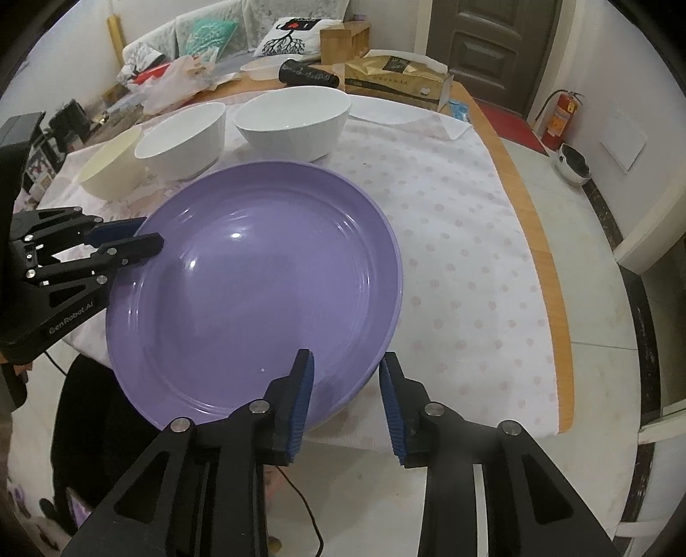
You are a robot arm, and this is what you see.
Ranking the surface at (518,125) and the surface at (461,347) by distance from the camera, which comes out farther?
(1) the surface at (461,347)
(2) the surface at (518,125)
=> 2
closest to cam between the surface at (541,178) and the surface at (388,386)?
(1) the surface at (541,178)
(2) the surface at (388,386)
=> 2
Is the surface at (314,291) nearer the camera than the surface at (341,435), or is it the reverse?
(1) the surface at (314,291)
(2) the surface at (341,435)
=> 2
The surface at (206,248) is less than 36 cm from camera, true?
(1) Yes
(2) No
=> 1
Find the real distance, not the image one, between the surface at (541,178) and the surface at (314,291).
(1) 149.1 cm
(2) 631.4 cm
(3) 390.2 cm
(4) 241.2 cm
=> 1
